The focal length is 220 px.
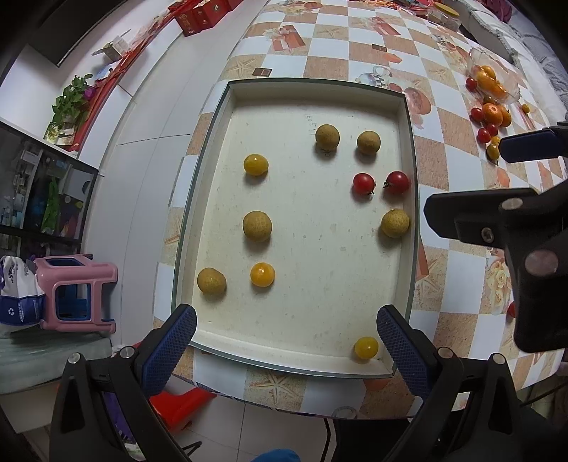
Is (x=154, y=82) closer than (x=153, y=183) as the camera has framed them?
No

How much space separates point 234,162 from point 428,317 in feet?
0.868

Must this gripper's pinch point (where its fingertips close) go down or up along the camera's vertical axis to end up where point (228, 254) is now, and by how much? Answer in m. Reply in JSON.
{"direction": "up", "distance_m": 0.023}

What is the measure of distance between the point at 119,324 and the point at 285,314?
116.5 cm

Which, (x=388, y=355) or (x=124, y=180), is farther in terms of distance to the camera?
(x=124, y=180)

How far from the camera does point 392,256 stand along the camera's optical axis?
7.57 inches

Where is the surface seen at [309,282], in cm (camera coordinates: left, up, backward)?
(-2.1, -3.7, -19.8)

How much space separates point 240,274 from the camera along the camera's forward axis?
0.207m

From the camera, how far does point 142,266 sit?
0.867 meters

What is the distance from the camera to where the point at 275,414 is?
70.7 cm

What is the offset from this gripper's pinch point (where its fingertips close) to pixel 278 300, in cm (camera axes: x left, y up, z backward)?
(0.7, -1.9, -6.9)

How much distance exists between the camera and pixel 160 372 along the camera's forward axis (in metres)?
0.066

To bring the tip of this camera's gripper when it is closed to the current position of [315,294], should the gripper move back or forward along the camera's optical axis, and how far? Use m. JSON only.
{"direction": "forward", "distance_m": 0.066}

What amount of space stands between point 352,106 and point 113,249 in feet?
4.043

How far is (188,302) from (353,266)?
167mm

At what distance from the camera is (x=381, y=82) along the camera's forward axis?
0.721ft

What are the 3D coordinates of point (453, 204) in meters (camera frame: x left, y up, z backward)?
(-0.063, 0.014, -0.064)

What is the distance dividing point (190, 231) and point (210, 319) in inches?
3.59

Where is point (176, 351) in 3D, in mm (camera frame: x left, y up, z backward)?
(50, -49, -81)

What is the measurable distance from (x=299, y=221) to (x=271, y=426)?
0.954 meters

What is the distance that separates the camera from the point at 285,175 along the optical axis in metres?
0.213

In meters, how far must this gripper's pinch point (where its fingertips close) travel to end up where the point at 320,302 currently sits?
0.075

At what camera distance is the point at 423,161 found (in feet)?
0.659

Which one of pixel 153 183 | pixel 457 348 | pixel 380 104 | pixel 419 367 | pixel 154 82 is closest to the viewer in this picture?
pixel 419 367

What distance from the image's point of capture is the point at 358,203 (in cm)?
20.1

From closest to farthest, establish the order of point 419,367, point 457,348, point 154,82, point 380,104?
point 419,367 → point 457,348 → point 380,104 → point 154,82

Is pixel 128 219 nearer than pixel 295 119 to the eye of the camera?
No
